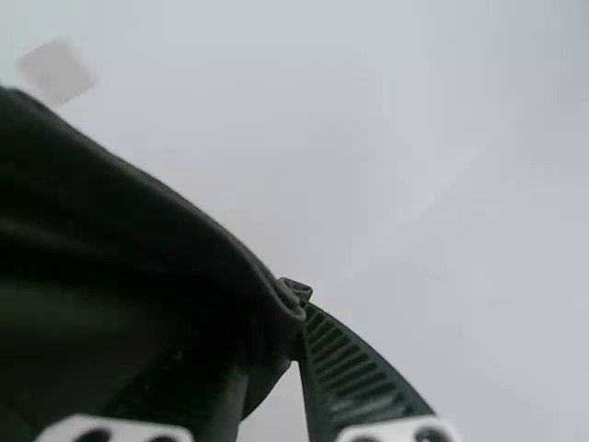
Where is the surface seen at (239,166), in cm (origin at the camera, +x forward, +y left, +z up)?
(49.2, 6.1, 6.1)

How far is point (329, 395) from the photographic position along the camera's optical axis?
0.087 meters

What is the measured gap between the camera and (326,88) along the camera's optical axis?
1.662 ft

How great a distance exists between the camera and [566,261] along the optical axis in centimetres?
55.3

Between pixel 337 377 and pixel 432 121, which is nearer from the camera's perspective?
pixel 337 377

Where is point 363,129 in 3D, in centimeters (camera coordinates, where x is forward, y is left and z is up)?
(53.3, -9.1, 11.3)

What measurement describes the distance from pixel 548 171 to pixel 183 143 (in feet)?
1.646

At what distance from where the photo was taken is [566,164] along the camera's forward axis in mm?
593

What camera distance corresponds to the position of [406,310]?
55.5 cm

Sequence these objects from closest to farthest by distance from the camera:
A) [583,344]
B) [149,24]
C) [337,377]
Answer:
[337,377]
[149,24]
[583,344]

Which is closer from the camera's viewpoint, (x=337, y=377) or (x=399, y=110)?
(x=337, y=377)

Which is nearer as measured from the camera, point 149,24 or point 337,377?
point 337,377

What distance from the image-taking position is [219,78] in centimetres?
46.7

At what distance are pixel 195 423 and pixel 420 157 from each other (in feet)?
1.765

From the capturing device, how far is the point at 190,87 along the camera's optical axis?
46.0cm

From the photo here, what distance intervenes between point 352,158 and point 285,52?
153mm

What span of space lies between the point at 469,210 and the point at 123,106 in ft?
1.511

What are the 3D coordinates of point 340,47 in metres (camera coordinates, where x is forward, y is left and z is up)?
(0.499, -0.058, 0.203)

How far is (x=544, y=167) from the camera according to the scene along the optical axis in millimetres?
594

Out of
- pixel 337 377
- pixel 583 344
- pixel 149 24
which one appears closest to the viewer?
pixel 337 377

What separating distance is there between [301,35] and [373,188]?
0.209 m

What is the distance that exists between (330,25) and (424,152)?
0.678 feet

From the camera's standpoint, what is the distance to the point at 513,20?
1.828ft
